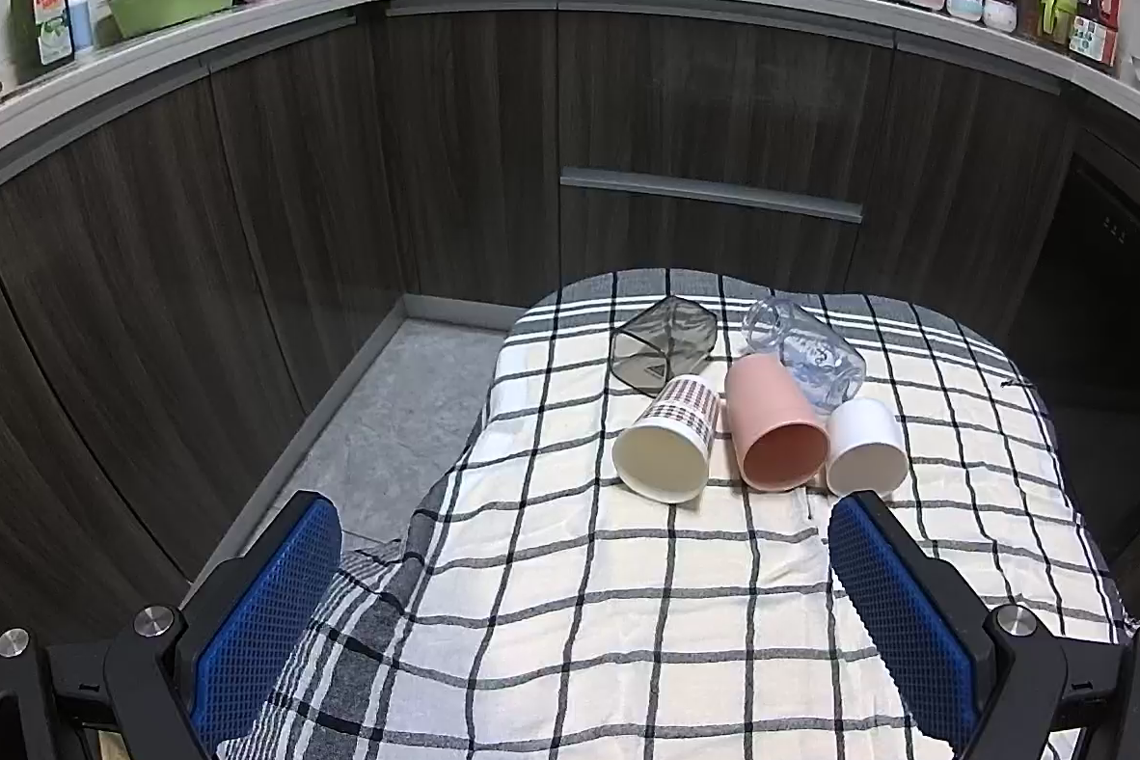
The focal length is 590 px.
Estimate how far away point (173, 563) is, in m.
0.68
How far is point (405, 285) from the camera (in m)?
1.39
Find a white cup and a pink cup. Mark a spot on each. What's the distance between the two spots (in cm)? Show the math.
White cup: at (664, 454), depth ≈ 42.0 cm
Pink cup: at (775, 428), depth ≈ 41.4 cm
Offset across the image ≈ 8.4 cm
Depth offset = 42.0 - 41.4 = 0.6 cm
Total distance = sqrt(offset across the image^2 + depth offset^2) = sqrt(8.4^2 + 0.6^2) = 8.4 cm
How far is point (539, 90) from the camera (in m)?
1.04
